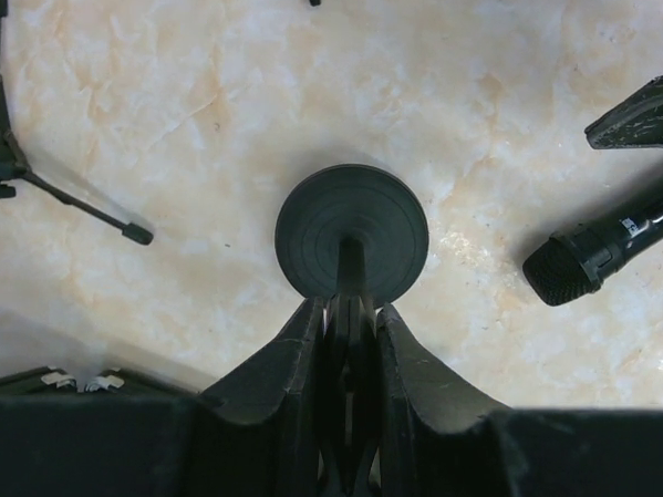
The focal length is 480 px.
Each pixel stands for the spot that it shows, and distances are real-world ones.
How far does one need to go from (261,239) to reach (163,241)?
0.08 meters

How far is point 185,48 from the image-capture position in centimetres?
35.7

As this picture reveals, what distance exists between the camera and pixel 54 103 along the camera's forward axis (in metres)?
0.38

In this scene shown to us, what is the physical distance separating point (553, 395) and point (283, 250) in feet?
0.83

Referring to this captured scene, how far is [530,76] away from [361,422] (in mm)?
310

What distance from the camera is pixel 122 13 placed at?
357 mm

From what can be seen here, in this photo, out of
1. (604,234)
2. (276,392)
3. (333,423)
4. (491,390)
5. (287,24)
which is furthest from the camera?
(491,390)

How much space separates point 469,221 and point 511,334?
0.10m

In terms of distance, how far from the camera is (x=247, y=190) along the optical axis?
37.5 cm

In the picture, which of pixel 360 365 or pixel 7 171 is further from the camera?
pixel 7 171

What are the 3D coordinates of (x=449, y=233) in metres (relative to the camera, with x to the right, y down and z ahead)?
(0.091, -0.012, 0.366)

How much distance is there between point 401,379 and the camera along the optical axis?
8.7 cm

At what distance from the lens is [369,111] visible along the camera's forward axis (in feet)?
1.16

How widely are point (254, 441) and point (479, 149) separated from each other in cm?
33.6

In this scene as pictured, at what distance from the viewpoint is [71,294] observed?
410 mm

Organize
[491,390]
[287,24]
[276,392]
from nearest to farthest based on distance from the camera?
[276,392] → [287,24] → [491,390]

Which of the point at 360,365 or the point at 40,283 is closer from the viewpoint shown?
the point at 360,365

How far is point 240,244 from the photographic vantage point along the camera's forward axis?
1.263 ft

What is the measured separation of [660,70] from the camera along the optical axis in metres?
0.33

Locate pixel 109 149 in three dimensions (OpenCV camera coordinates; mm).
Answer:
(-174, -77, 380)

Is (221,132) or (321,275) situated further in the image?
(221,132)

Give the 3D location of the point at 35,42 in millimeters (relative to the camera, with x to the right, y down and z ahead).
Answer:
(-224, -156, 368)

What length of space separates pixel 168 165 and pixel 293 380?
1.071 feet
